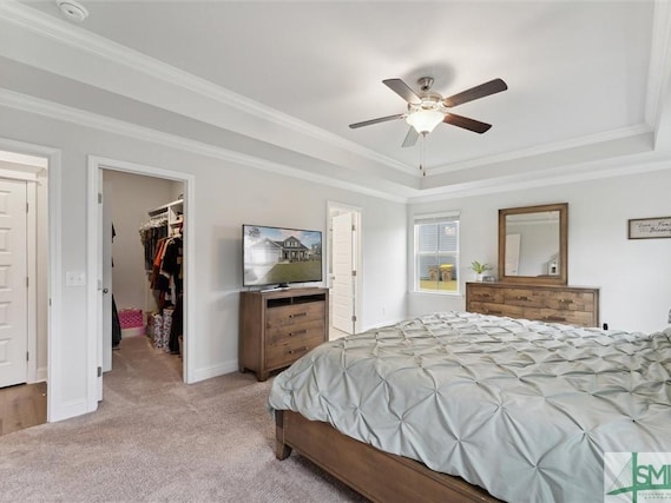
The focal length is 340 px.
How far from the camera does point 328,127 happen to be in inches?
138

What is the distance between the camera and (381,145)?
4.01m

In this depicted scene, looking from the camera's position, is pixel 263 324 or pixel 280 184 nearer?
pixel 263 324

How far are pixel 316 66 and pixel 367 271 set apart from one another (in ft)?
11.3

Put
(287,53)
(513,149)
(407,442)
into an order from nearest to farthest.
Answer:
1. (407,442)
2. (287,53)
3. (513,149)

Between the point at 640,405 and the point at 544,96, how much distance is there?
2497 millimetres

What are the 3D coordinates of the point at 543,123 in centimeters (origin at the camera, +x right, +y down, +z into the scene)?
(204, -126, 331)

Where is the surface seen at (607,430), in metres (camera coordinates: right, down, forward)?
(0.88, 0.58, 1.08)

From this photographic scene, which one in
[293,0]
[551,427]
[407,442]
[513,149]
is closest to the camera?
[551,427]

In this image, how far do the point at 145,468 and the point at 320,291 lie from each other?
232 centimetres

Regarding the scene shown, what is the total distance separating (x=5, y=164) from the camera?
10.7 feet

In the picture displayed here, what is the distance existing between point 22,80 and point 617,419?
3495mm

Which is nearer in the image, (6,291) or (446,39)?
(446,39)

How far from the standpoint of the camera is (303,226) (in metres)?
4.42

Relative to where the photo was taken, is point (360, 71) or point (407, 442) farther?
point (360, 71)

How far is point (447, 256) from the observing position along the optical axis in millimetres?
5603

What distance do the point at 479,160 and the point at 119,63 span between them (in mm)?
3976

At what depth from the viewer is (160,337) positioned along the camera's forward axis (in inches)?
184

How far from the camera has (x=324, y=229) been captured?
15.2ft

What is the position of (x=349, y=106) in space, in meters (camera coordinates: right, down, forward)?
(0.13, -1.27, 3.01)

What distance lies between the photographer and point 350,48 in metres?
2.21

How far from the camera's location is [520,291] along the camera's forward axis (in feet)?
14.2

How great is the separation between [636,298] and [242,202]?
15.1 ft
